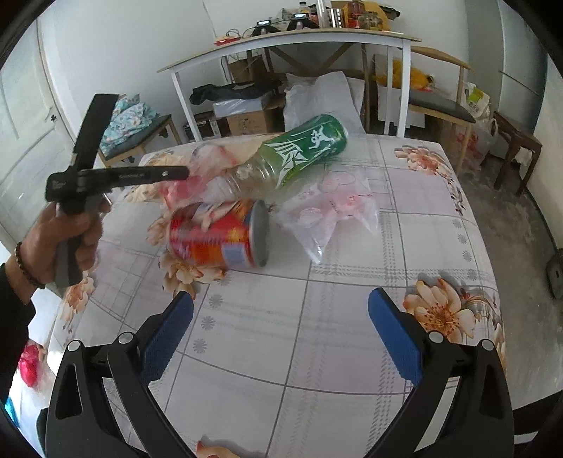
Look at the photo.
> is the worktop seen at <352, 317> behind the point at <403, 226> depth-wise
No.
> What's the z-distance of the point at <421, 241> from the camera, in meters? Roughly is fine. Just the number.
0.21
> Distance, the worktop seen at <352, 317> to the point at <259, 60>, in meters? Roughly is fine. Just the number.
2.02
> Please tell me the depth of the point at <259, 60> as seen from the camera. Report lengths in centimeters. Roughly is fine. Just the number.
142
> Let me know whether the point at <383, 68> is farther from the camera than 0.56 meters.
Yes.
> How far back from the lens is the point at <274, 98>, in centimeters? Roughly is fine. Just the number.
113
